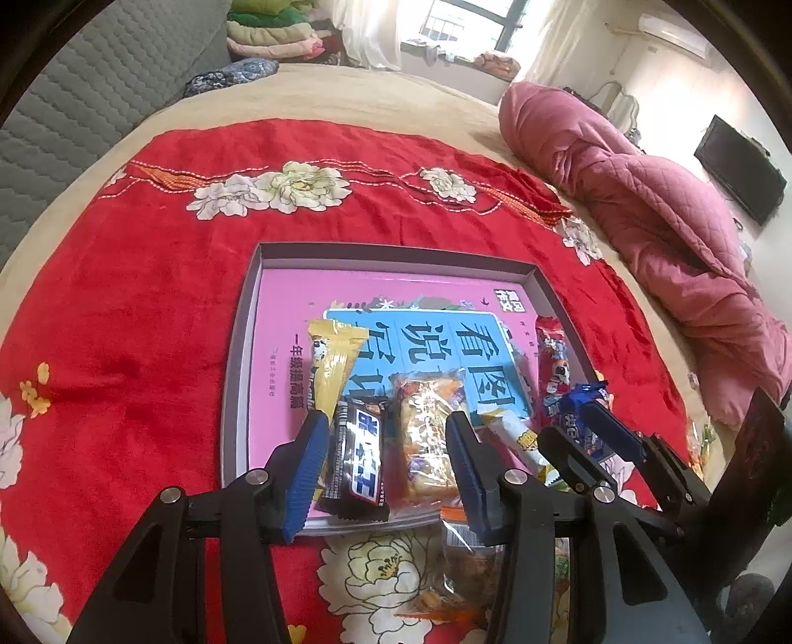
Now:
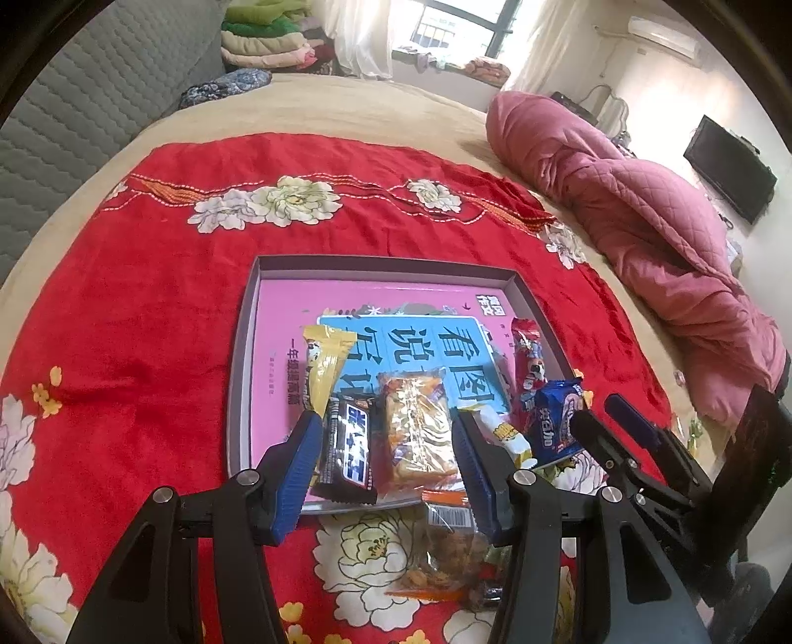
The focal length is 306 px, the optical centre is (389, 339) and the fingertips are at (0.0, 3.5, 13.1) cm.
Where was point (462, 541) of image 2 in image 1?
[483, 563]
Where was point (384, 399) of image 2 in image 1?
[398, 404]
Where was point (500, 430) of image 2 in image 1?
[525, 439]
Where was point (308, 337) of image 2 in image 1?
[313, 333]
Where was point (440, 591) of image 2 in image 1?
[455, 612]
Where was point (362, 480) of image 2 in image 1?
[372, 495]
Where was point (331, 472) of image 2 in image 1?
[338, 486]
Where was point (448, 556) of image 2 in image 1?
[467, 578]
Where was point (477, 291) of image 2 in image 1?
[496, 285]
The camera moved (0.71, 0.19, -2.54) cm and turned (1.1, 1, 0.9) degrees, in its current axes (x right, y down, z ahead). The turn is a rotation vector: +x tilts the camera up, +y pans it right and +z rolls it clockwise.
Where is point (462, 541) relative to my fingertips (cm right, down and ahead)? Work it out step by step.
In image 1: (483, 563)
Lens distortion: too large to triangulate
Depth ≈ 15.6 cm
Right of the camera ≈ 4.5 cm
Down from the camera ≈ 12.5 cm
From the fingertips = (right, down, depth) - fingertips = (4.5, 12.5, 15.6) - (0.0, 3.5, 13.1) = (4.5, 9.0, 2.5) cm
Is that point where the fingertips would close? no
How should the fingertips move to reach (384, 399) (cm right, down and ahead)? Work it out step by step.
In image 1: (398, 404)
Lens distortion: small
Corrected for the turn = (398, 404) rotated by (-1.1, -1, -0.9) degrees = (394, 410)
Shift in y = 410 - 399 = 11 px
Pixels from centre = 410 - 339 = 71 px
Depth = (focal length · move down - pixels from centre · move ahead) / shift = (306 · 0.19 - 71 · (-2.54)) / 11 = (58.14 - (-180.34)) / 11 = 238.48 / 11 = 21.7 cm
Right of the camera = (x - centre x) · depth / focal length = (384 - 389) · 21.7 / 306 = -0.4 cm
Down from the camera = (y - centre y) · depth / focal length = (399 - 339) · 21.7 / 306 = 4.3 cm
From the fingertips = (right, down, depth) - fingertips = (-0.4, 4.3, 21.7) - (0.0, 3.5, 13.1) = (-0.4, 0.8, 8.6) cm
Is that point where the fingertips would close? no
